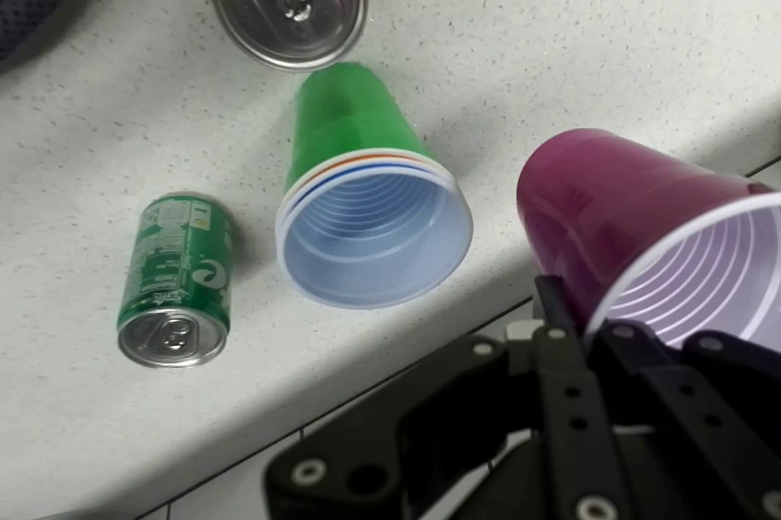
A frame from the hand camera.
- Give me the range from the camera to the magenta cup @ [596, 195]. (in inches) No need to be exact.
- roughly 6 inches
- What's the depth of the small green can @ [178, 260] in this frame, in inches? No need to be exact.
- roughly 12 inches
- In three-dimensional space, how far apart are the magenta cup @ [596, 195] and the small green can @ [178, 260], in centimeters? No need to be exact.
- roughly 25 centimeters
